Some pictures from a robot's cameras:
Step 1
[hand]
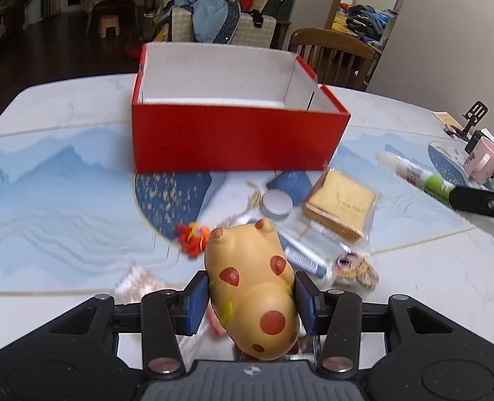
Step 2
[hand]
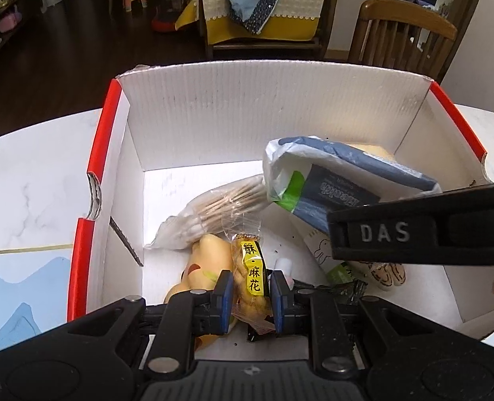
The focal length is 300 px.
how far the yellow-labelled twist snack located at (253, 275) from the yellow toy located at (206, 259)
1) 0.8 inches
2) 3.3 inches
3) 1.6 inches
3
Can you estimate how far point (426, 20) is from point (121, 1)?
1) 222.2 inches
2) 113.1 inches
2
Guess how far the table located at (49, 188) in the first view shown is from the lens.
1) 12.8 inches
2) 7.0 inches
1
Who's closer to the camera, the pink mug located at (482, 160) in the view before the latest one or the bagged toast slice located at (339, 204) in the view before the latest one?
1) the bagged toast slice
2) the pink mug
1
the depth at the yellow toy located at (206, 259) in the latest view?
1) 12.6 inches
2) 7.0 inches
2
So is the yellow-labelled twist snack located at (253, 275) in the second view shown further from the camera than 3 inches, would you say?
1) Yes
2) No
1
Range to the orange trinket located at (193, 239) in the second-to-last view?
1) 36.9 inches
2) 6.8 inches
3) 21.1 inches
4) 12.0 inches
4
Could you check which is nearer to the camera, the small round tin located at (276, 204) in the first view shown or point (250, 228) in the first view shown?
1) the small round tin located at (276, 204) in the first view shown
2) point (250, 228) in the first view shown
2
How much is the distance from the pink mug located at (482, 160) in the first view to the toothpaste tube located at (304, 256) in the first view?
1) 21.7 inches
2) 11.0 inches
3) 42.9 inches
1
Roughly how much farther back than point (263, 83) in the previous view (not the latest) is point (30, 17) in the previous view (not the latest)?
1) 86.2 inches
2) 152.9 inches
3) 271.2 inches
1
